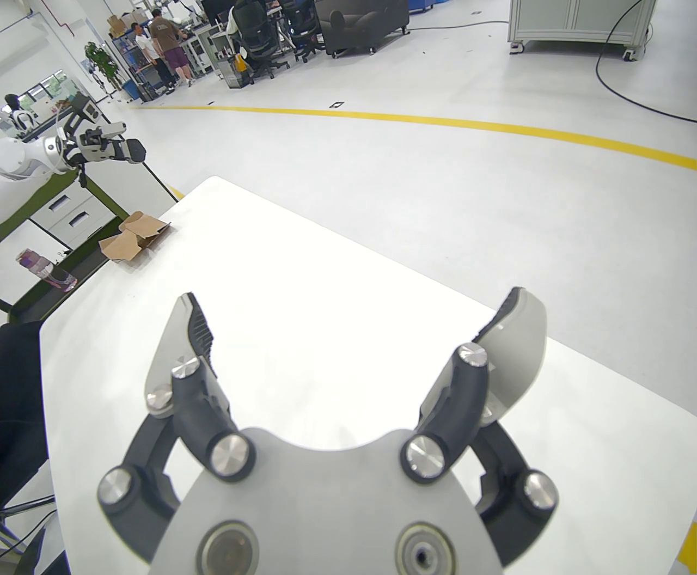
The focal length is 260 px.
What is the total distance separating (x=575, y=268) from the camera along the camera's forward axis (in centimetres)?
92.2

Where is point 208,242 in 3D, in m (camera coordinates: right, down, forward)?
(-0.294, -0.062, 0.551)

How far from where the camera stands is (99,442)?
0.35 meters

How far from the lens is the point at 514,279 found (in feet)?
3.17

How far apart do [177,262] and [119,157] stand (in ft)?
0.94

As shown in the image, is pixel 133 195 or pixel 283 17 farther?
pixel 283 17

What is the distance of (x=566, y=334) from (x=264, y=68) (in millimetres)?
2907

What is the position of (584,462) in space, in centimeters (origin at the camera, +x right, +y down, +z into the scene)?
(20.8, 16.8, 20.4)

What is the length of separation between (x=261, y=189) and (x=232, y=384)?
1448 mm

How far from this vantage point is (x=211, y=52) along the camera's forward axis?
2.30m

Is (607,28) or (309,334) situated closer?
(309,334)

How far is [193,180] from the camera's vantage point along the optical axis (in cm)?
169.9

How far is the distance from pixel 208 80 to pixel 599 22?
3467 mm

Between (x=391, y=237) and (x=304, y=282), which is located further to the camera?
(x=391, y=237)

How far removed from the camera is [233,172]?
1690 millimetres

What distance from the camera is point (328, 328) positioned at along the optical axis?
0.36 m

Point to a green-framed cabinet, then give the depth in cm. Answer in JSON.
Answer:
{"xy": [66, 209], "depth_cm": 124.7}

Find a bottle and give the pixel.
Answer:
[46,269]

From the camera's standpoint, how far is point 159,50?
2541mm
